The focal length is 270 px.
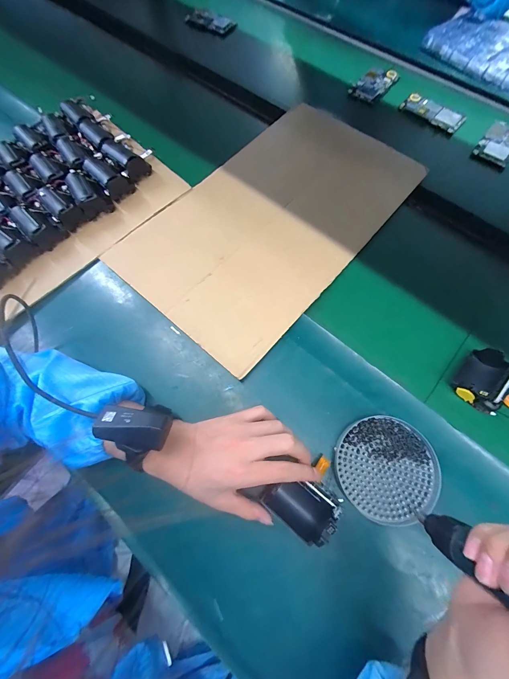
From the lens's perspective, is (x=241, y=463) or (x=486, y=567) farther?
(x=241, y=463)

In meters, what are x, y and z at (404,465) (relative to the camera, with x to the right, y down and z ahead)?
(0.178, 0.149, 0.322)

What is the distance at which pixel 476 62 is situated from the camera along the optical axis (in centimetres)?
57.4

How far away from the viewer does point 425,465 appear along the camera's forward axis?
32.1 centimetres

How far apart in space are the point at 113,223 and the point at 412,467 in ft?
1.910

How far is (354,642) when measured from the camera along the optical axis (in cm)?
27.7

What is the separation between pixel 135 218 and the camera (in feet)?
1.553

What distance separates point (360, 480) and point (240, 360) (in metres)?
0.203

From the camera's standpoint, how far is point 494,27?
61.8 centimetres

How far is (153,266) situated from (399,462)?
1.440ft

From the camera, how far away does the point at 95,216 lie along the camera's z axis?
1.544 ft

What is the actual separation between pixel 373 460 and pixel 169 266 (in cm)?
39.5

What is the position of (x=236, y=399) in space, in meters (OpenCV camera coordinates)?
(-0.024, 0.081, 0.366)

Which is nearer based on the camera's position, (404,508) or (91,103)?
(404,508)

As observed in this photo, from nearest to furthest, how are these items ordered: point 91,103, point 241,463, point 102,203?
1. point 241,463
2. point 102,203
3. point 91,103

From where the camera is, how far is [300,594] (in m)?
0.296

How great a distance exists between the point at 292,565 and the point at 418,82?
89.7cm

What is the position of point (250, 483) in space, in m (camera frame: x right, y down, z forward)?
(-0.004, 0.145, 0.274)

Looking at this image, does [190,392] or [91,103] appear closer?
[190,392]

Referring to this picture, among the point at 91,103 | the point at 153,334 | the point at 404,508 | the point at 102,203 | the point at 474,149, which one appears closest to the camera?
the point at 404,508

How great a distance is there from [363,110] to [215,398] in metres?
0.678

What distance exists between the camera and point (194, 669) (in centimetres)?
33.6

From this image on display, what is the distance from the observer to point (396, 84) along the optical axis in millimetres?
574
